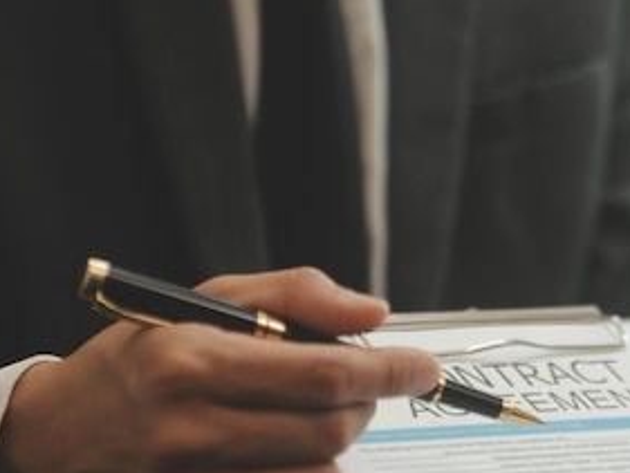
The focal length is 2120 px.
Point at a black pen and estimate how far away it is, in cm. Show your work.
Location: (249, 321)
Edge pixels: (84, 276), (541, 420)
Span in pixels = √((541 − 84)² + (420 − 276)²) = 479 px
Real span ≈ 13.2 cm
Depth = focal length × real span ÷ span in pixels = 2120 × 13.2 ÷ 479 = 58.4 cm
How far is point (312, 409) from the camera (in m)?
0.57
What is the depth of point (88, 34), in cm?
78.9
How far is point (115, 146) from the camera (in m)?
0.80
